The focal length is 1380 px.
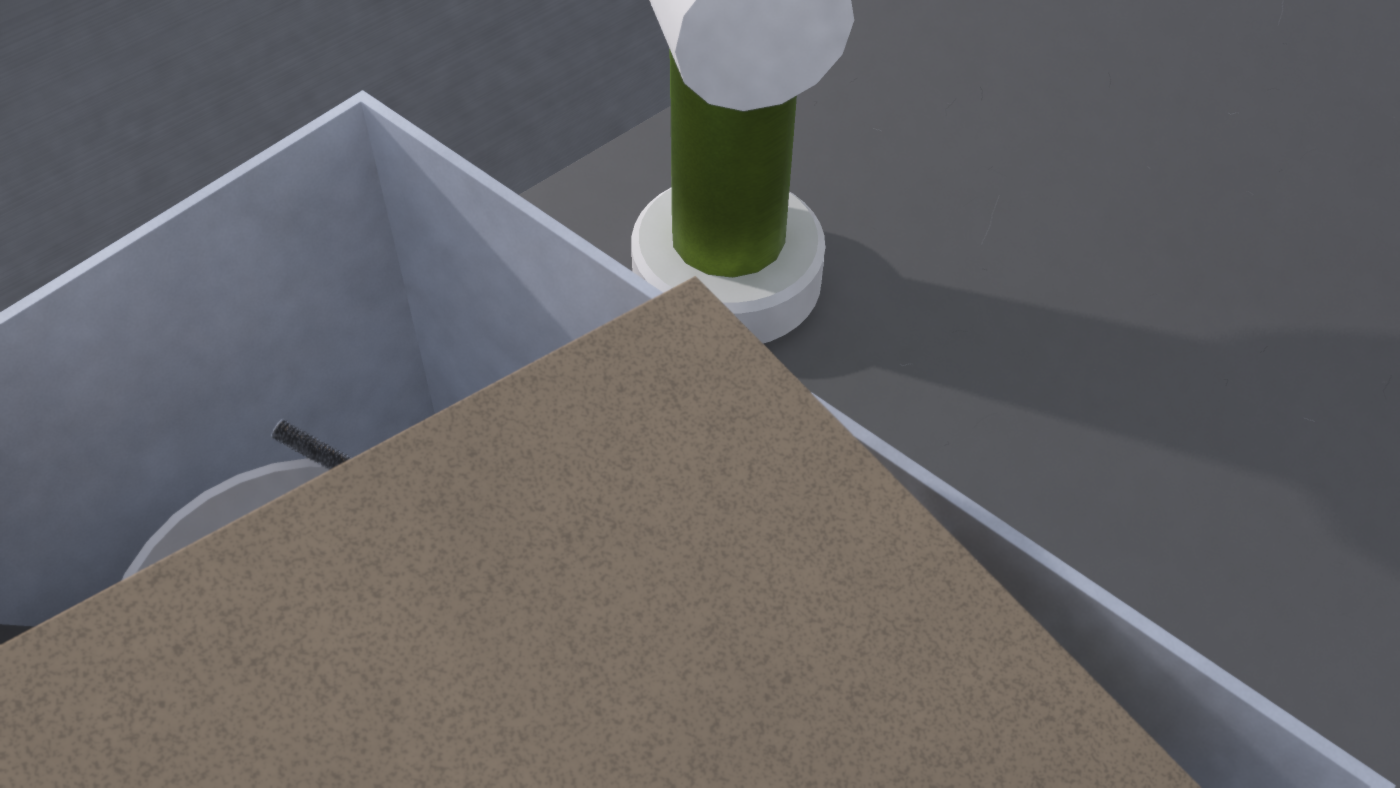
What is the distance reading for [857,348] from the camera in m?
0.720

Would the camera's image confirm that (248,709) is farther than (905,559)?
No

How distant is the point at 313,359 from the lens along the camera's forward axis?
0.562 meters

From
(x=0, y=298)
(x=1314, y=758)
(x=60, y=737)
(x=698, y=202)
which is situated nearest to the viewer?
(x=60, y=737)

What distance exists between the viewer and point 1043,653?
351 mm

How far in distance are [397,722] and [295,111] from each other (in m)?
0.856

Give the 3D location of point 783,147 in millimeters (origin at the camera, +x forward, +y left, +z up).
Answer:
(651, -40, 117)

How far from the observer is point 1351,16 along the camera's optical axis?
90.0cm

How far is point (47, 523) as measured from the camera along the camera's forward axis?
498 mm

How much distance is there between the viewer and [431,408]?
2.120 feet

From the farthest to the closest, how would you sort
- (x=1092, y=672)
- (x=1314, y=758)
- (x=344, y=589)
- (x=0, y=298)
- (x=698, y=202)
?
1. (x=0, y=298)
2. (x=698, y=202)
3. (x=1092, y=672)
4. (x=1314, y=758)
5. (x=344, y=589)

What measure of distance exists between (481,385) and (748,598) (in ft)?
0.916

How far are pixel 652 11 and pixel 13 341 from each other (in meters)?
0.922

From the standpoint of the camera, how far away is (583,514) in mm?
338

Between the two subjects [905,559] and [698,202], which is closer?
[905,559]

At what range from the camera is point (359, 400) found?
600 millimetres

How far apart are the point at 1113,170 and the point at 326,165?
486 millimetres

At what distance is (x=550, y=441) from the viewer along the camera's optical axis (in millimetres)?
348

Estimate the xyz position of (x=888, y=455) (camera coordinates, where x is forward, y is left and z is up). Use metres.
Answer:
(0.406, -0.056, -0.018)

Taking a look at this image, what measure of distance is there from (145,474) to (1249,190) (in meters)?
0.614

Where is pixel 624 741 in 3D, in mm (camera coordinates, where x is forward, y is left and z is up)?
(306, 17, -77)

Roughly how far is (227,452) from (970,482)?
1.121 feet
